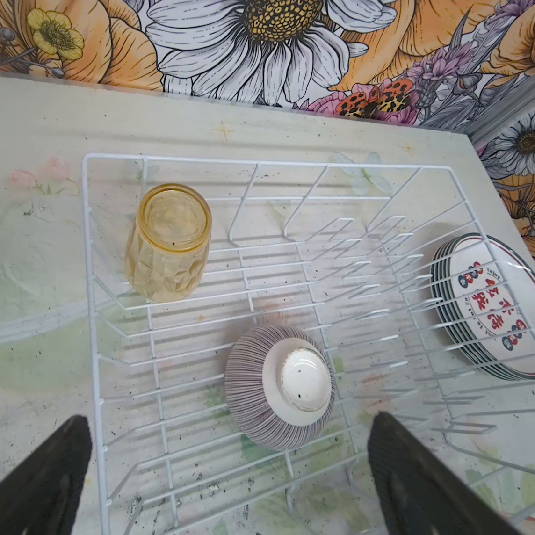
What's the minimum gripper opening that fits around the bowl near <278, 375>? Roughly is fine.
I'd put it at 10 centimeters.
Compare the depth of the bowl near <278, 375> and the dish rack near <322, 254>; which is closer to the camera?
The bowl sits closer.
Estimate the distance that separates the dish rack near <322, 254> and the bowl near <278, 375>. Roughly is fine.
The distance is about 21 centimeters.
